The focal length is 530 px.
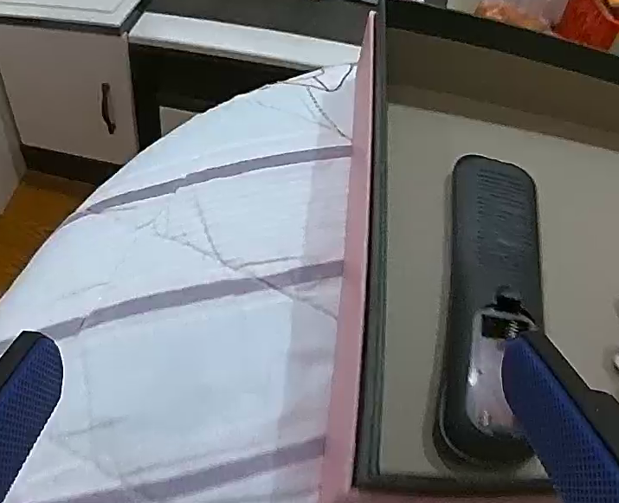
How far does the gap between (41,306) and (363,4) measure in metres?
0.93

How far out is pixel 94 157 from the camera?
3.458 ft

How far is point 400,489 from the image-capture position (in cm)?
12.9

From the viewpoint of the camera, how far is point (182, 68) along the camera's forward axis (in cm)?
85.6

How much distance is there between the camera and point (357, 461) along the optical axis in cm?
13.2

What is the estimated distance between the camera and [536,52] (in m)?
0.27

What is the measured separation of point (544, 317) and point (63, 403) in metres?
0.20

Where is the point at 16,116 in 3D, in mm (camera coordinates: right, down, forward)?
(-621, -272, 980)

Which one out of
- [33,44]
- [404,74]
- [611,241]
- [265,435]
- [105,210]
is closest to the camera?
[265,435]

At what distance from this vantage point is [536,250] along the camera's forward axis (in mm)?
227

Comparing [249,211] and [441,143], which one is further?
[441,143]

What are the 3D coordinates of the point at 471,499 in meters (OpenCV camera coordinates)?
(0.046, 0.071, 0.134)

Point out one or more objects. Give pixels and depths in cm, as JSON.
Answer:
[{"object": "remote", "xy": [493, 288], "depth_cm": 20.7}, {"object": "white striped sheet", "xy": [161, 269], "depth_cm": 21.1}]

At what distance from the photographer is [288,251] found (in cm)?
22.6

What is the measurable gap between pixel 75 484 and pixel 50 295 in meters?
0.08

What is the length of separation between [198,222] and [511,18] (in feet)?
3.11

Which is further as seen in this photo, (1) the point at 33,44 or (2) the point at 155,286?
(1) the point at 33,44

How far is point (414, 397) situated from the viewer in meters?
0.19
